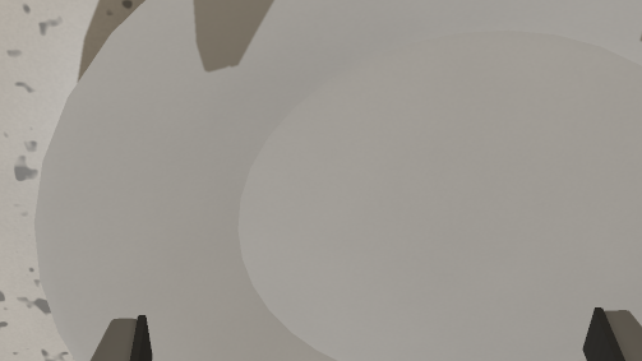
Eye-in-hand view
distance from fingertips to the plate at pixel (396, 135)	0.047 metres
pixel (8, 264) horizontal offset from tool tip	left: 0.077 metres
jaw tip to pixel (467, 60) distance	0.055 metres
